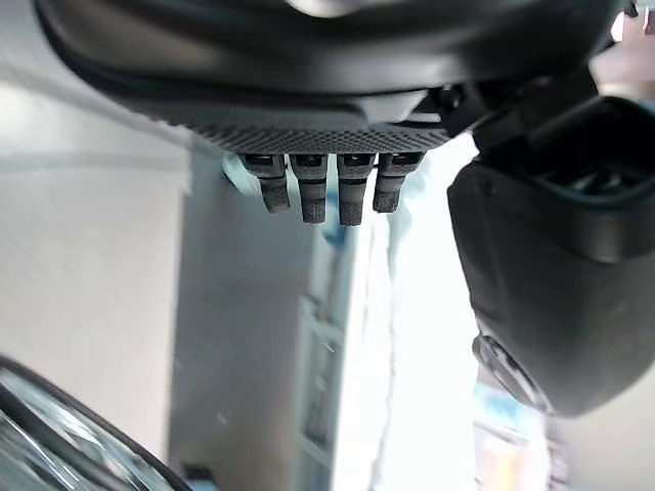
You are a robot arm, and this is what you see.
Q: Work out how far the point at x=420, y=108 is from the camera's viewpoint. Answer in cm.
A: About 6cm.
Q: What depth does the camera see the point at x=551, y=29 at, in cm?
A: About 4cm.
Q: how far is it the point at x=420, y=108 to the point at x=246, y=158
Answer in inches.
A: About 3in.
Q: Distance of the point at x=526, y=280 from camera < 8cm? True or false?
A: True.
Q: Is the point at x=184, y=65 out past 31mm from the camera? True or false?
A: True.
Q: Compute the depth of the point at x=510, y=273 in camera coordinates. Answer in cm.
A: About 6cm.
